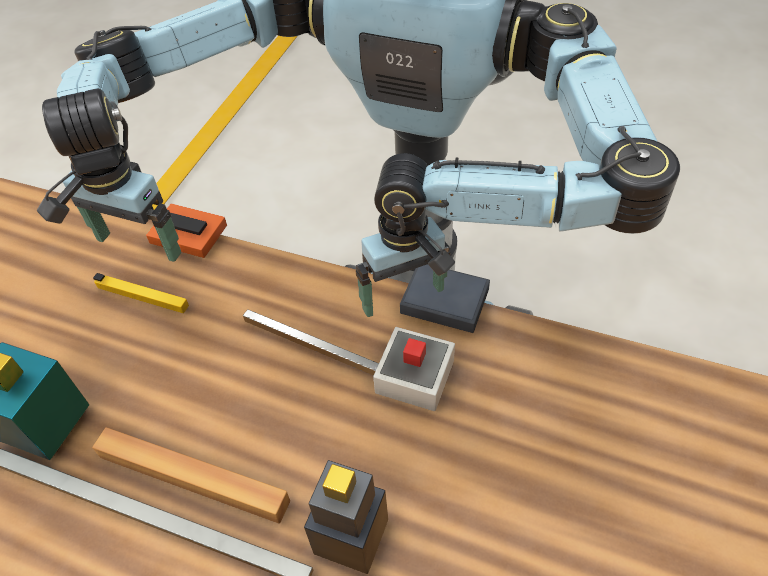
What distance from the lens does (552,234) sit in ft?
8.037

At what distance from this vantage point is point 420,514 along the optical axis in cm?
97.6

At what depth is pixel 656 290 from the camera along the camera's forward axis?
7.465ft

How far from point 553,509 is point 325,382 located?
392 mm

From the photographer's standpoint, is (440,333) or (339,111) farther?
(339,111)

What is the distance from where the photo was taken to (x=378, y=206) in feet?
3.008

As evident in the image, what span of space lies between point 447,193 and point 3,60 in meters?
3.187

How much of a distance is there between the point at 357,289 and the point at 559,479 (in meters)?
0.465

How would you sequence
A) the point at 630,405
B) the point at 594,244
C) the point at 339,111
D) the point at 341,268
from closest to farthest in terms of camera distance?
the point at 630,405 < the point at 341,268 < the point at 594,244 < the point at 339,111

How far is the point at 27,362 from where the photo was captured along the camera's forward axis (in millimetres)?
996

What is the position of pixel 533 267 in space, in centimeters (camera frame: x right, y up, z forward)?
(50.3, 6.9, 235.9)

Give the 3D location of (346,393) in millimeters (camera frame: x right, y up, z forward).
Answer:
(-59, -166, 1104)

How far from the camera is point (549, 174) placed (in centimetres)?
88.1

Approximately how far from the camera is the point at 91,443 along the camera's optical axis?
3.502ft

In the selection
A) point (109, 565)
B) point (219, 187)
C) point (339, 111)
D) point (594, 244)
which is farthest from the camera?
point (339, 111)

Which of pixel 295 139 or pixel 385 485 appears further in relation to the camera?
pixel 295 139

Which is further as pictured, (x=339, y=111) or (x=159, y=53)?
(x=339, y=111)

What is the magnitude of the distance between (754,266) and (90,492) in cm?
213.9

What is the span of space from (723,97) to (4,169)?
9.613 feet

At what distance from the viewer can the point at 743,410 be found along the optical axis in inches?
41.57

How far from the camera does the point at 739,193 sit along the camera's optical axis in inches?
99.89

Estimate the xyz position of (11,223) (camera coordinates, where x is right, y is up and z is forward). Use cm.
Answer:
(-73.2, 12.7, 137.8)

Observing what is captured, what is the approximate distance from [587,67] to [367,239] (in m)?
0.402
